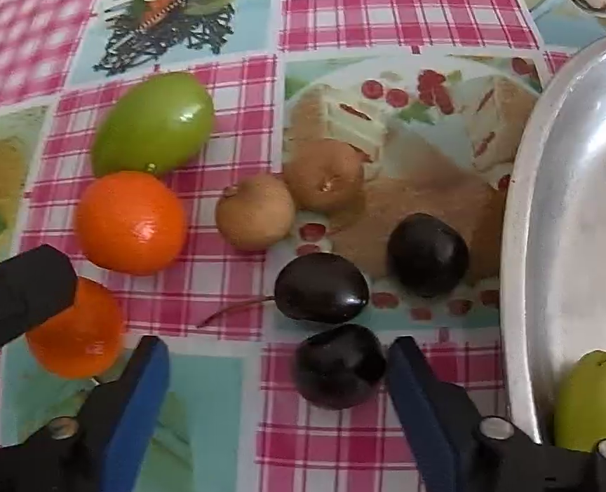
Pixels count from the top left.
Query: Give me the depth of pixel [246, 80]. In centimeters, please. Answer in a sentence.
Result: Pixel [246, 80] appears at a camera distance of 17.9 cm.
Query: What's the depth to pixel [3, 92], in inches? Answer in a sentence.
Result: Looking through the camera, pixel [3, 92] is about 8.4 in away.
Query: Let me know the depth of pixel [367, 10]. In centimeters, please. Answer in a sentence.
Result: The distance between the lens and pixel [367, 10] is 18.4 cm.
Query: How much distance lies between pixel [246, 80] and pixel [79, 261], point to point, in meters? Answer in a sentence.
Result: The actual distance between pixel [246, 80] and pixel [79, 261] is close to 0.108 m.
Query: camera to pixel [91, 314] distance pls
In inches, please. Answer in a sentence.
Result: Seen from the camera, pixel [91, 314] lies at a depth of 5.1 in.
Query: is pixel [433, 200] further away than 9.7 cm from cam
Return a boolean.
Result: true
